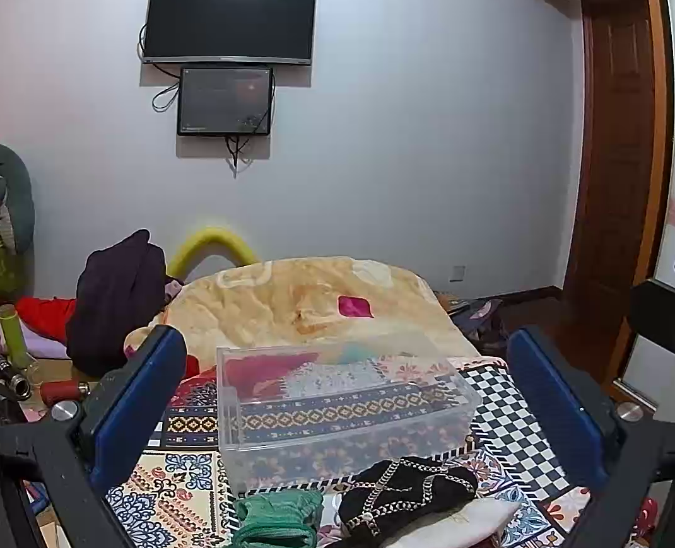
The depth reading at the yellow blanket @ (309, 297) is 1.0 m.
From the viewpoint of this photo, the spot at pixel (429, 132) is 1.8 m away.
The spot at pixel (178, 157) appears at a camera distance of 1.5 m.
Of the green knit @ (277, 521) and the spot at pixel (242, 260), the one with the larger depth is the spot at pixel (242, 260).
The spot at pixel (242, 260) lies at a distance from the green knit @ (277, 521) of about 1.6 m.
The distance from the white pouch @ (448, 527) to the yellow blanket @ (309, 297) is 0.8 m.
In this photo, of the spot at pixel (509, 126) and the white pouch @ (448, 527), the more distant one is the spot at pixel (509, 126).
